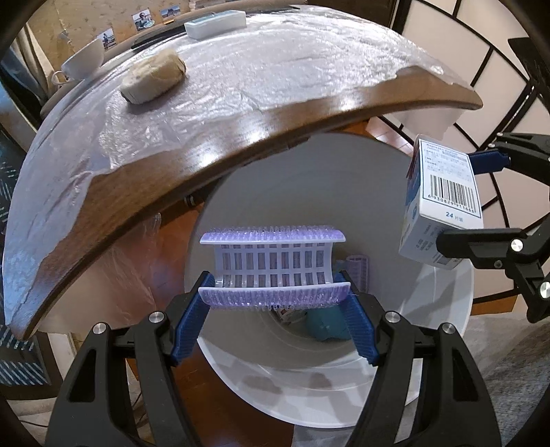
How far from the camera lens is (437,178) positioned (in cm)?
9.1

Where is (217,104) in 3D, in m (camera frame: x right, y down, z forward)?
(-0.033, -0.072, 0.108)

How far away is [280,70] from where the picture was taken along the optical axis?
0.405 feet

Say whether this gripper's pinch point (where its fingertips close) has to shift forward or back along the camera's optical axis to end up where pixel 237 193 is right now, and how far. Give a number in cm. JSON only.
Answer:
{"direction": "forward", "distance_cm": 3.0}

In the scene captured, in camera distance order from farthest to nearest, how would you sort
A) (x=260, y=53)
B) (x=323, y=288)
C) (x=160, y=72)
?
(x=260, y=53)
(x=160, y=72)
(x=323, y=288)

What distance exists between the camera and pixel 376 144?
171 millimetres

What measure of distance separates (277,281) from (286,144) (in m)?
0.068

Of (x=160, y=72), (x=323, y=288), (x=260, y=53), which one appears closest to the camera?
(x=323, y=288)

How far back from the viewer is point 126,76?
0.323ft

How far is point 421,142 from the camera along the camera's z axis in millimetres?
109

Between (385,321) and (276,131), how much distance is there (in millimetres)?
98

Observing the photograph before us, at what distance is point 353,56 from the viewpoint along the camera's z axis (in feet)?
0.454

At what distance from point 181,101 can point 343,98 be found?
0.104 meters

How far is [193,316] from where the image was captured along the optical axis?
0.079m

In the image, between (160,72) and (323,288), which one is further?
(160,72)

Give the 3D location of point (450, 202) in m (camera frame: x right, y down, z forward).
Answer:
(0.093, -0.012, 0.081)

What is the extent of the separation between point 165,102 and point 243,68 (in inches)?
2.47

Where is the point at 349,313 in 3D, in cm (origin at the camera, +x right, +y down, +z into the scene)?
(3.5, 4.0, 8.5)

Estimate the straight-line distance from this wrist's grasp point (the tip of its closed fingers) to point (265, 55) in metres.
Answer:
0.179

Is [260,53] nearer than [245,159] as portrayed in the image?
No

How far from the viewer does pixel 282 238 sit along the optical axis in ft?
0.310

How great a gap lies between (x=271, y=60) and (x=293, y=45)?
45mm

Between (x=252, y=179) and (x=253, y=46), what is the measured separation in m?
0.135

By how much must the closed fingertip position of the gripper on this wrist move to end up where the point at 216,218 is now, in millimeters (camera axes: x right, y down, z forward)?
(-42, -40, 24)

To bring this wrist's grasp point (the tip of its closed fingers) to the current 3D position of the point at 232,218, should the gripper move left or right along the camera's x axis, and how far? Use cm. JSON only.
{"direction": "left", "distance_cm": 3.1}

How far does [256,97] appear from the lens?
0.110 meters

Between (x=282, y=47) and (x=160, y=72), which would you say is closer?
(x=160, y=72)
